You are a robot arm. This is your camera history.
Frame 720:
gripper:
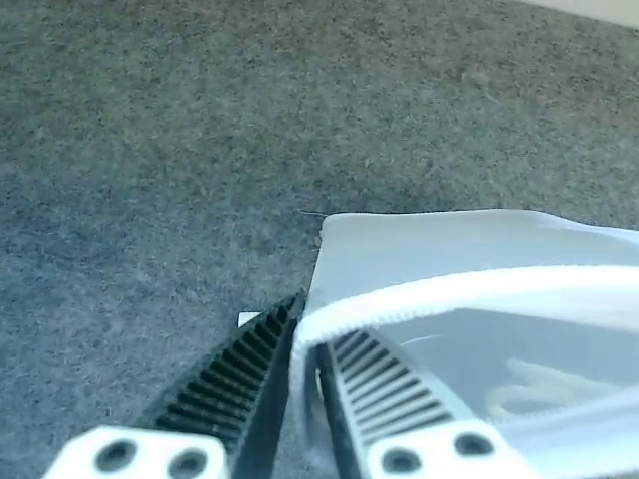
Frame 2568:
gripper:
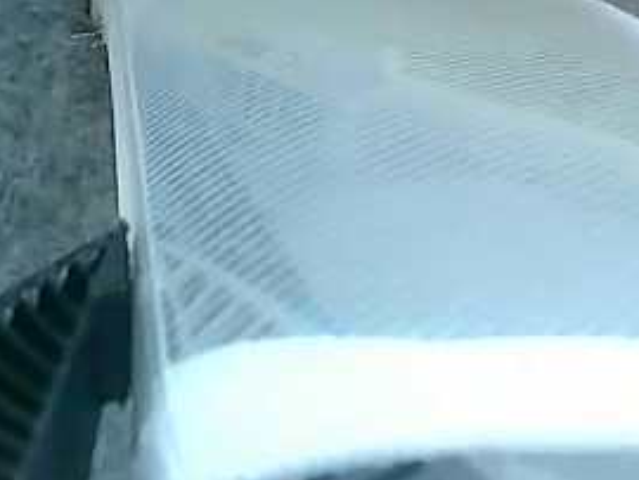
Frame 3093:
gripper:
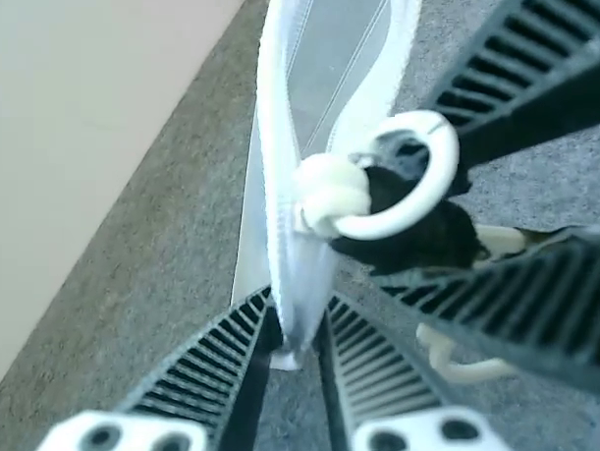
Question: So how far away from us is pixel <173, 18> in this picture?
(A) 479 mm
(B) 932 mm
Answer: A

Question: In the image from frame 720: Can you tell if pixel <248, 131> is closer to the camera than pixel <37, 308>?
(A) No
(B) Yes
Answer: A

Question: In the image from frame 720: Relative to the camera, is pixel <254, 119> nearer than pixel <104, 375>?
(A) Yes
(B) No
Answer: B

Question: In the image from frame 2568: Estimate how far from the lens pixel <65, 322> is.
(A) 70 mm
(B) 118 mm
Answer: B

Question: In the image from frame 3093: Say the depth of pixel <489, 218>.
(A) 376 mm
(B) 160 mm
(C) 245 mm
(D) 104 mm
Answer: C

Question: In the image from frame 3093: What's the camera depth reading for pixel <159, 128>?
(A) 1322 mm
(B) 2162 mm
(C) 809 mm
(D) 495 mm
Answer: D

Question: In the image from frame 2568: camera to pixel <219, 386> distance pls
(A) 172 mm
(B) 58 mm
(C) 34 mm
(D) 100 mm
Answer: D

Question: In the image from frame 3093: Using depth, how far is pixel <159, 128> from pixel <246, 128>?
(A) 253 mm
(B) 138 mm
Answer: B

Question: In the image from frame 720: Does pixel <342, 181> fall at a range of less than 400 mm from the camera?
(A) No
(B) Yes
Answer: B

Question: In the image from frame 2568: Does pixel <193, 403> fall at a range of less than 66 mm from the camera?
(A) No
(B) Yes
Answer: A

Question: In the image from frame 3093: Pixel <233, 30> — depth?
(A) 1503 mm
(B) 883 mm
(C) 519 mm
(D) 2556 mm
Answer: C

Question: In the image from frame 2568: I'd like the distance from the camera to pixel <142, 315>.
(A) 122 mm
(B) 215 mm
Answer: A

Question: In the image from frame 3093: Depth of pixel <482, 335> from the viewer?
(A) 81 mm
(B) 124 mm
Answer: A

